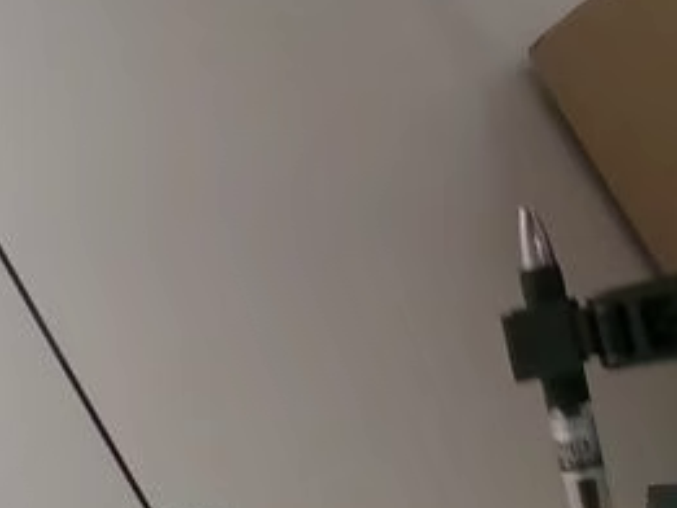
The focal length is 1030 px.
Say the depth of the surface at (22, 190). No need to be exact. ~596 mm.
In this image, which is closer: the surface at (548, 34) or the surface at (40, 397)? The surface at (40, 397).
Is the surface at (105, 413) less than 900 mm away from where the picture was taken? Yes.
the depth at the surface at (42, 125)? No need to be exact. ~618 mm.
